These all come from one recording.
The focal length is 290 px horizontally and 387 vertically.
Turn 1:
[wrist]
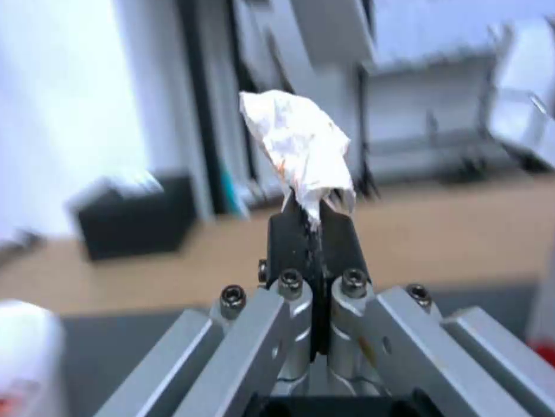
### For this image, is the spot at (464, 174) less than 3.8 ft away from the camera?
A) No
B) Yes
A

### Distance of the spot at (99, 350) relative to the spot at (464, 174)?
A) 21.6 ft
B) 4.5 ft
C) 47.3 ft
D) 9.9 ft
D

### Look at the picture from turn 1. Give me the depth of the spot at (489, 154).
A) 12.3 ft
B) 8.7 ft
B

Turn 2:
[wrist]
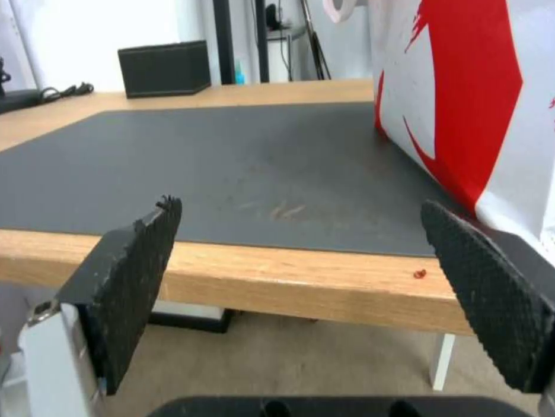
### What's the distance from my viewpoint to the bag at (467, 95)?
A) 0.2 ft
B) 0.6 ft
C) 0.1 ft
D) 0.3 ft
B

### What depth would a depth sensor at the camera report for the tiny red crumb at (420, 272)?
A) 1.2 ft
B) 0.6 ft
B

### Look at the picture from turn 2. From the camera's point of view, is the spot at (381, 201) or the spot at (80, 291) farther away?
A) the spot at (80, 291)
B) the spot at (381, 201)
B

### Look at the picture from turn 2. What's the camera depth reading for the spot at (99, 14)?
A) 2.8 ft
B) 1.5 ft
A

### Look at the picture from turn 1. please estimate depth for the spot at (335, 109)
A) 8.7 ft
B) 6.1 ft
A

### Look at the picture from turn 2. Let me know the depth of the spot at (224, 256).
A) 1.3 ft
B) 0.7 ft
B

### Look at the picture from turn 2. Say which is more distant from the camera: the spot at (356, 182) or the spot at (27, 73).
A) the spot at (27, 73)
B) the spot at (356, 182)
A

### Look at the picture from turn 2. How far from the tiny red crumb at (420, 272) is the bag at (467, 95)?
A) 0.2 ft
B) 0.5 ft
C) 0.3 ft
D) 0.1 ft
C

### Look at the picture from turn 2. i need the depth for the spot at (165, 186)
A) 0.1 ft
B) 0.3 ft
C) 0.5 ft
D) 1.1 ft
D

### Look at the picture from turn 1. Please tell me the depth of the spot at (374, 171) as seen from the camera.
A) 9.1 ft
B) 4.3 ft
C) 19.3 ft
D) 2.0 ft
A

